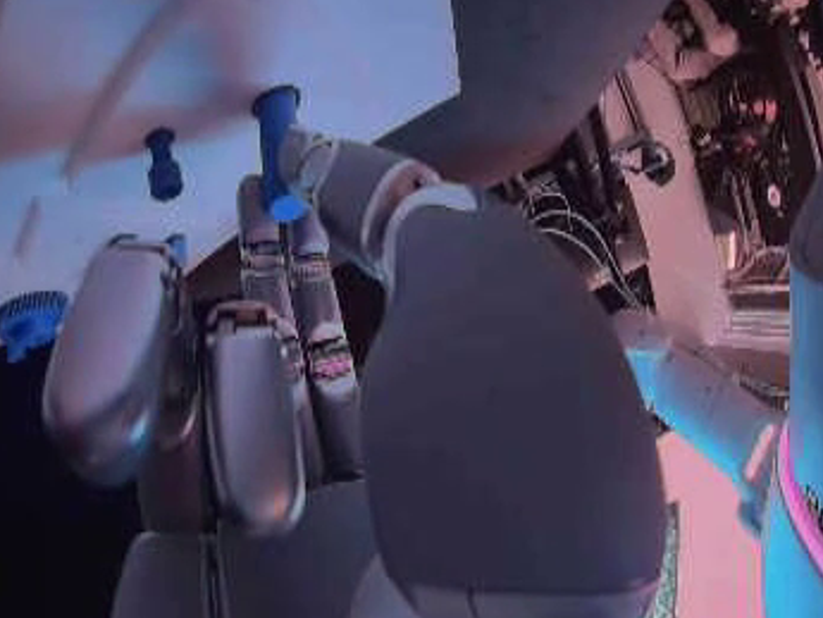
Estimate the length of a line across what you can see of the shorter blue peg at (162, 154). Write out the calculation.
Real size ~ 2.3 cm
Opposite edges: (160, 130), (167, 201)
Size in pixels = sqrt((167 - 160)**2 + (201 - 130)**2) = 71 px
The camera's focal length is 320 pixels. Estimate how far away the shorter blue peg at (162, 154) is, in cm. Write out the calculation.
Distance = focal length * real size / size in pixels = 320 * 2.3 / 71 = 10.4 cm
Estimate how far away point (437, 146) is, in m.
0.298
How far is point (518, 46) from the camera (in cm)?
17.9
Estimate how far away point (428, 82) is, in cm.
18.0
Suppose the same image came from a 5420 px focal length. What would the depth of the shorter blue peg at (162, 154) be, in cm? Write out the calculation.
Distance = focal length * real size / size in pixels = 5420 * 2.3 / 71 = 175.6 cm
